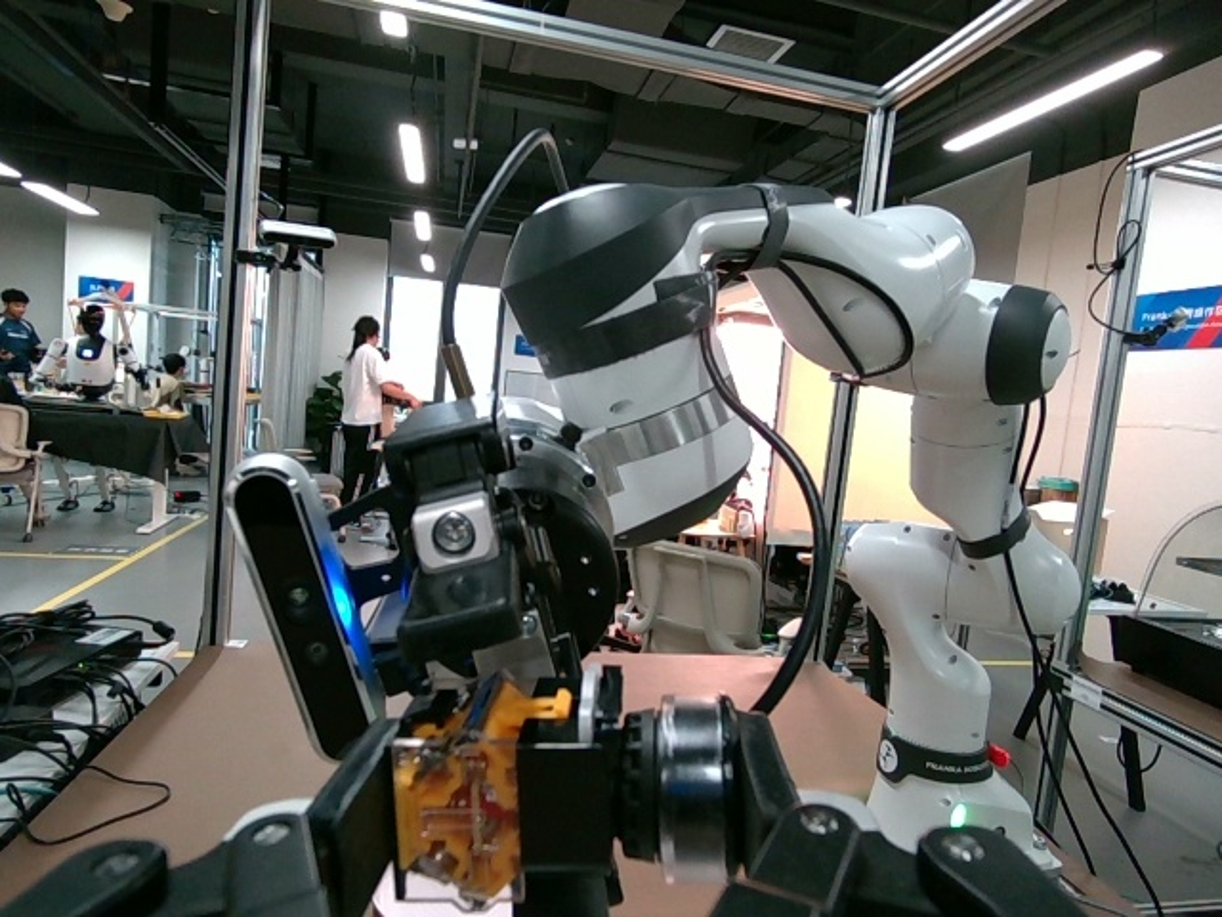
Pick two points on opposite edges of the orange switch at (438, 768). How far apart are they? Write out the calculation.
Real span ≈ 2.5 cm
Opposite edges: (392, 754), (516, 793)
Span in the image = √((516 - 392)² + (793 - 754)²) = 130 px
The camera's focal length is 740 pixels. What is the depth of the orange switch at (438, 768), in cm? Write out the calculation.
Distance from the camera = focal length × real span / span in the image = 740 × 2.5 / 130 = 14.2 cm
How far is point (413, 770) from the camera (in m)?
0.138
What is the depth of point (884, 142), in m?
1.448
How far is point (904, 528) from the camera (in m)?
0.887
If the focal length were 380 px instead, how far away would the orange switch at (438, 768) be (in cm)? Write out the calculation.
Distance from the camera = focal length × real span / span in the image = 380 × 2.5 / 130 = 7.3 cm
